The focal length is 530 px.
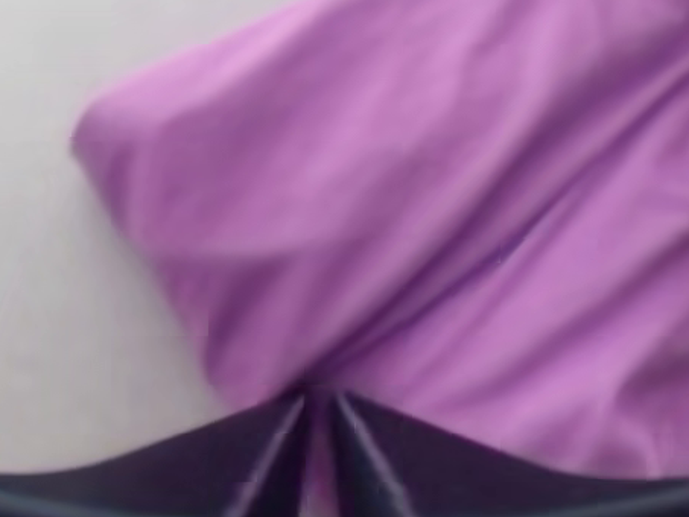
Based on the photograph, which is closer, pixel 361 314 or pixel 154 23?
pixel 361 314

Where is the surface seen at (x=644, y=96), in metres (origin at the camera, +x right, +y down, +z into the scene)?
(0.091, -0.049, 0.135)

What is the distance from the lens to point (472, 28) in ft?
0.414

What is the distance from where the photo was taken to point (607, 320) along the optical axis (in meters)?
0.119

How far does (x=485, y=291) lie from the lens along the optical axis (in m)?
0.120

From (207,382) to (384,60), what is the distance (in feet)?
0.294

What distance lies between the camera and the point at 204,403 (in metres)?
0.121

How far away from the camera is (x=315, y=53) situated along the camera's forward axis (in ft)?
0.390

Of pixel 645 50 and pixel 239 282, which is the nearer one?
pixel 239 282

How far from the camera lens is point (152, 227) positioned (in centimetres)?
10.8

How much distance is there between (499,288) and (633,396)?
47 millimetres

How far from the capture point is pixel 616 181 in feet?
0.424

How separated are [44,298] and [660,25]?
0.199 m

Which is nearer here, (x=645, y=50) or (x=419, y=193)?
(x=419, y=193)

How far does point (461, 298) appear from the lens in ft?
0.392

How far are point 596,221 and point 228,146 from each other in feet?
0.305

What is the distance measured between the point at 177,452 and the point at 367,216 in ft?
0.213

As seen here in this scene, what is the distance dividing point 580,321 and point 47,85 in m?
0.151

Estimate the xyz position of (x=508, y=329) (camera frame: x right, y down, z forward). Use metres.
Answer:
(0.038, 0.016, 0.117)

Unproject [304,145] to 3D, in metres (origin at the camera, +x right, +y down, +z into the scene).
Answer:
(-0.009, -0.025, 0.114)

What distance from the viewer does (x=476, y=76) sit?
0.123 meters
